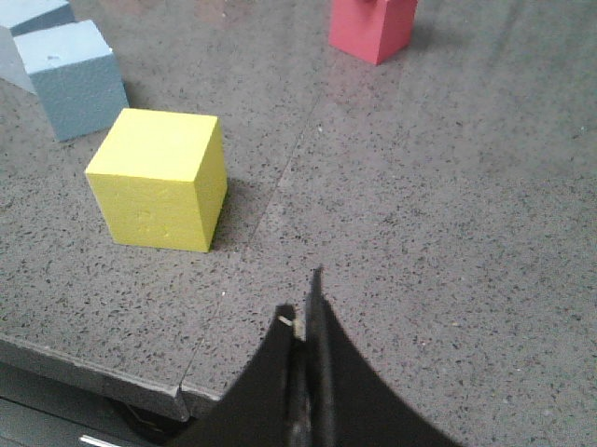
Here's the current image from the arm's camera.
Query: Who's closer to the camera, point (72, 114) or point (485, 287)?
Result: Point (485, 287)
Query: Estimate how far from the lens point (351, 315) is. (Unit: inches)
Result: 10.4 inches
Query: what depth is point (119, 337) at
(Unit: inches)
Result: 9.9 inches
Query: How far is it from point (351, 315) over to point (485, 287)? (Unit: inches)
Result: 3.4 inches
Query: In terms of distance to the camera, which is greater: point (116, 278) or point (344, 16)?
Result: Point (344, 16)
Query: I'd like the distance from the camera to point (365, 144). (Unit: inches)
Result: 14.6 inches
